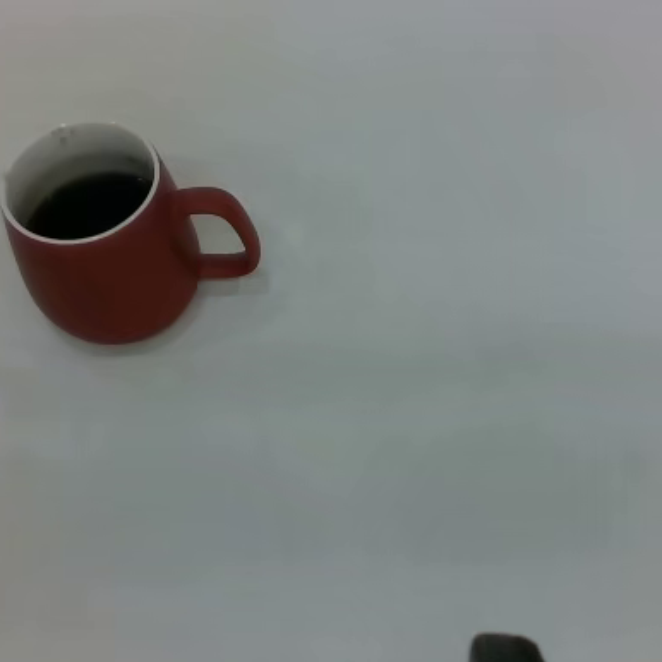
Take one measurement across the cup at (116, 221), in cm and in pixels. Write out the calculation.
Real span ≈ 11.7 cm
Opposite edges: (56, 129), (179, 317)
Apparent span = sqrt((179 - 56)^2 + (317 - 129)^2) = 225 px
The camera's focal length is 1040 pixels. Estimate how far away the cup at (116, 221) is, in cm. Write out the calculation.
Depth = focal length * real span / apparent span = 1040 * 11.7 / 225 = 54.1 cm
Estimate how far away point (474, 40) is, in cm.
68.0
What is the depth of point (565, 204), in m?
0.612
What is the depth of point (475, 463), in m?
0.531
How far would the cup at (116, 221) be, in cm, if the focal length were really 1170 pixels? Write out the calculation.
Depth = focal length * real span / apparent span = 1170 * 11.7 / 225 = 60.8 cm
